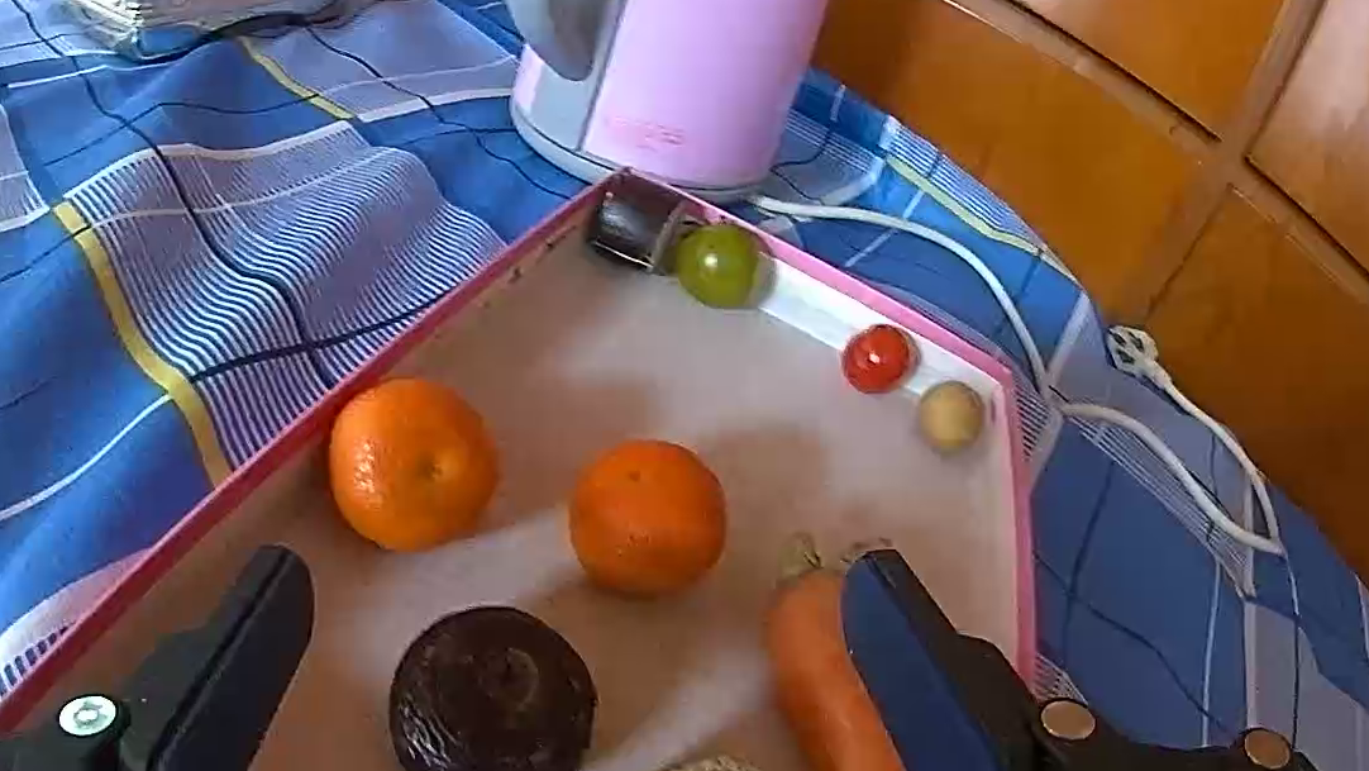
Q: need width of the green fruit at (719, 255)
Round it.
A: about 3 centimetres
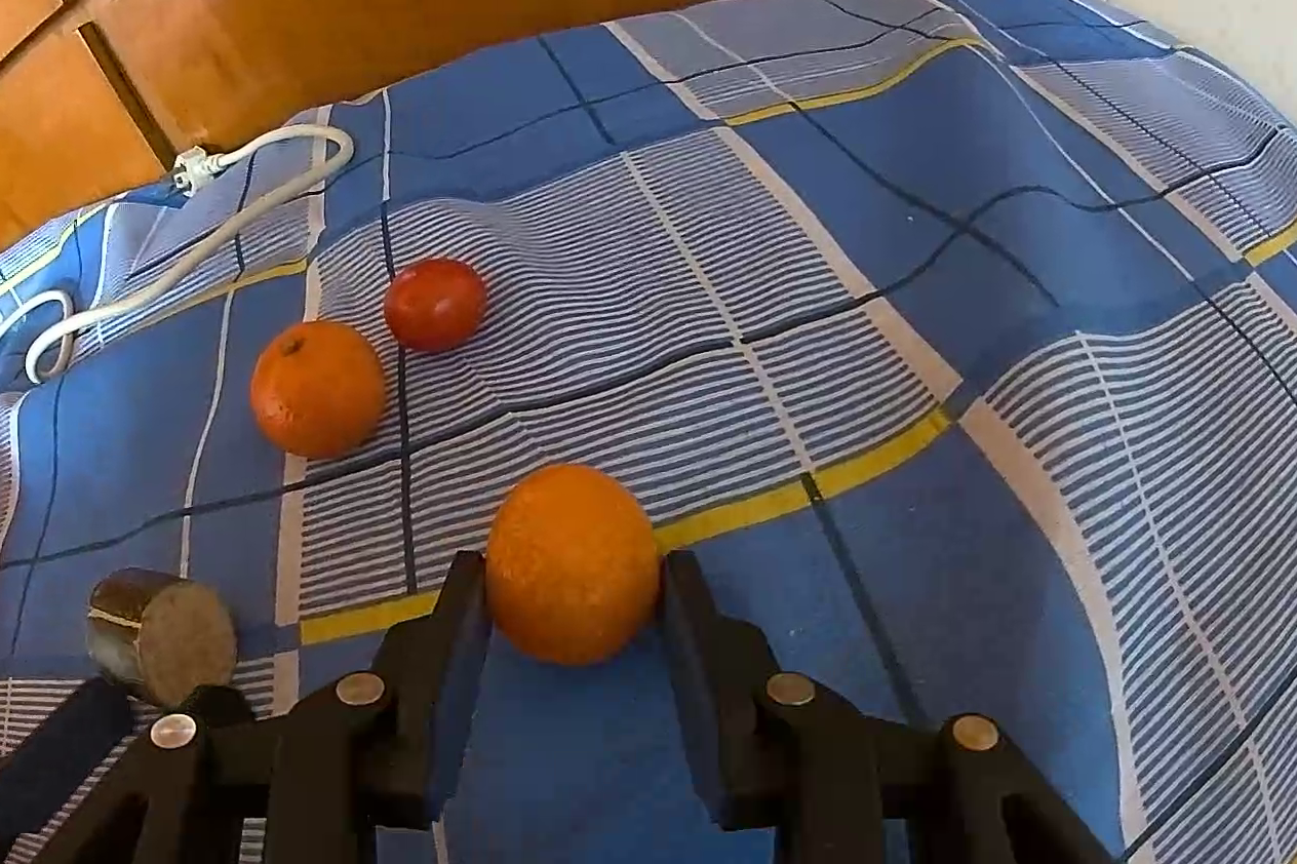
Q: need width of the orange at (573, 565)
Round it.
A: about 3 centimetres
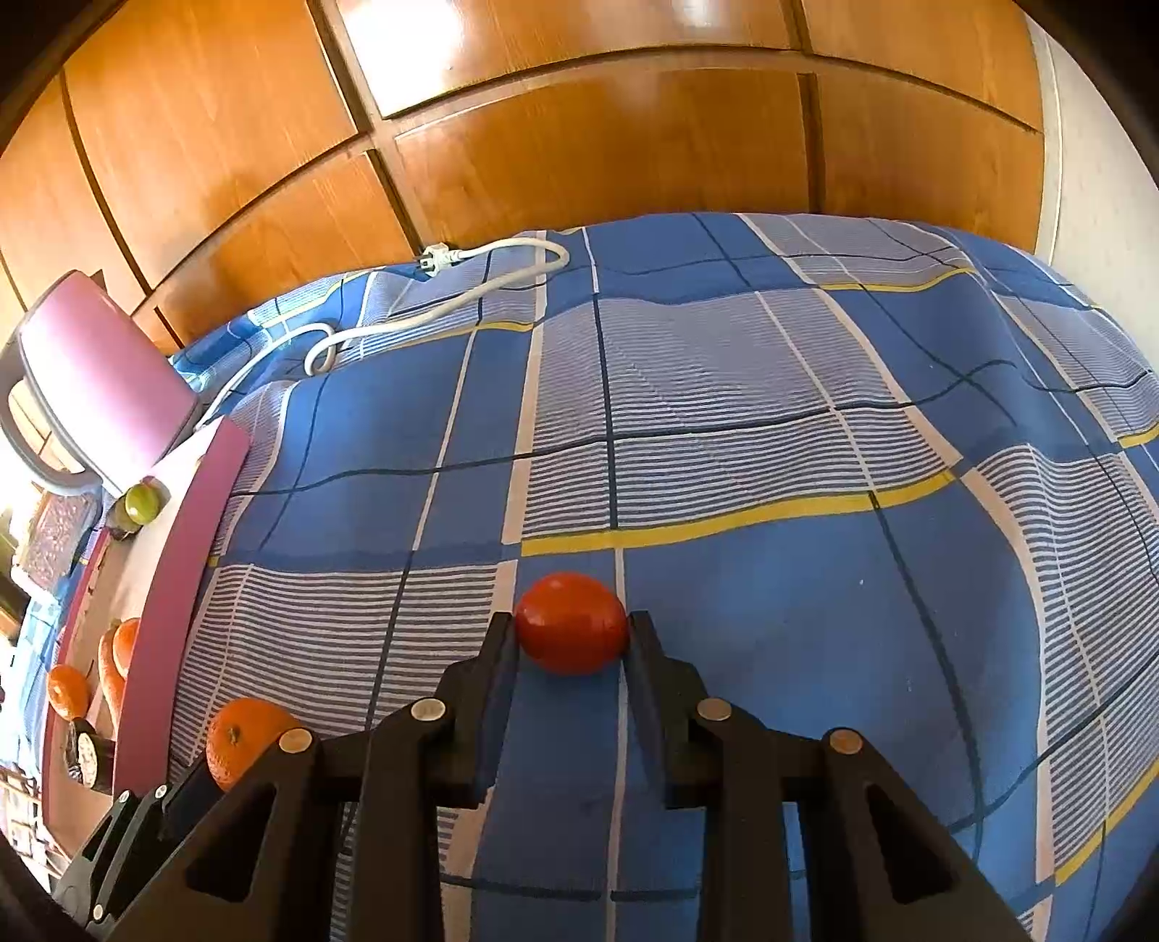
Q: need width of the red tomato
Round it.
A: about 3 centimetres
